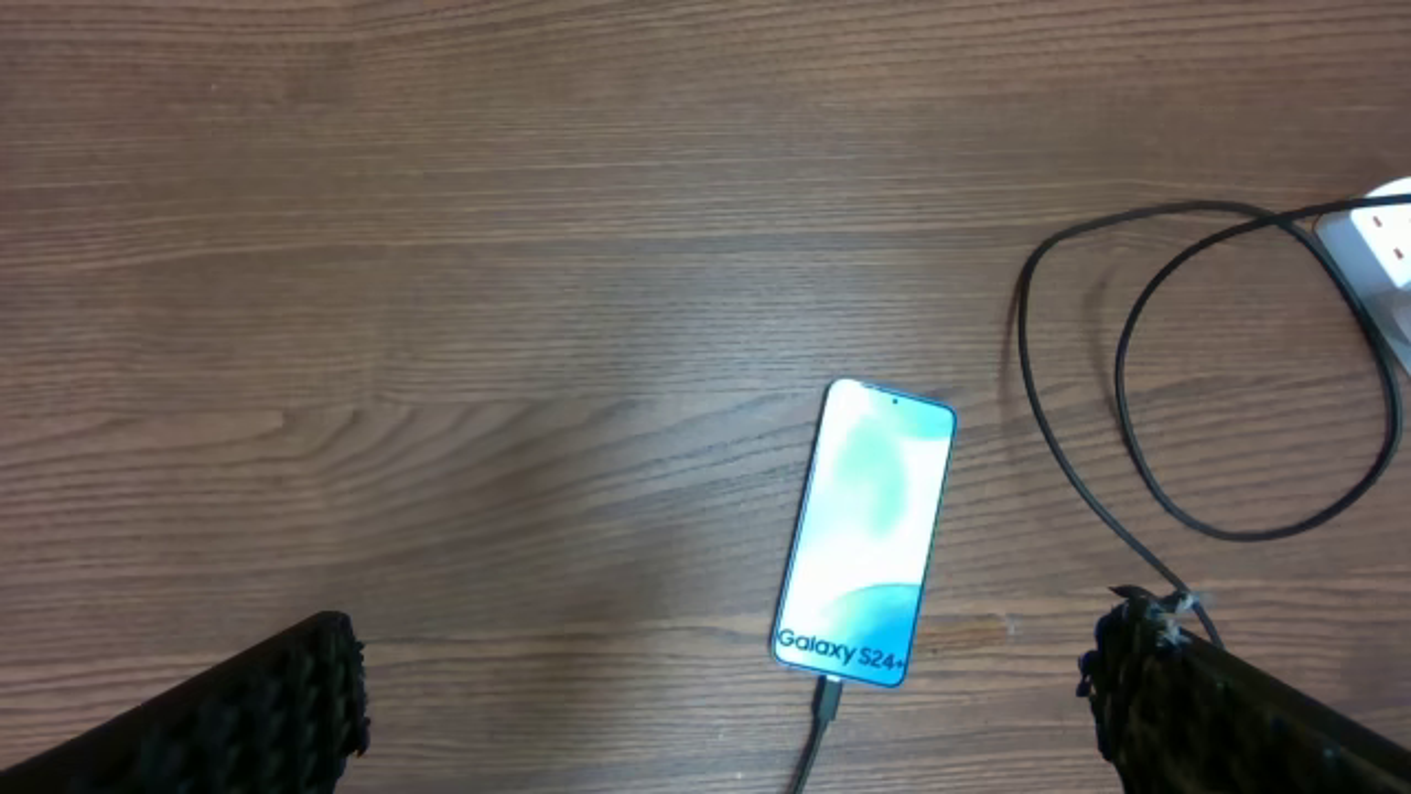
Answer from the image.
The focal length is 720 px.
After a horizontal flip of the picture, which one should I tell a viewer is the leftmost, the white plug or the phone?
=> the white plug
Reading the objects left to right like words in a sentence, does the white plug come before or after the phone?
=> after
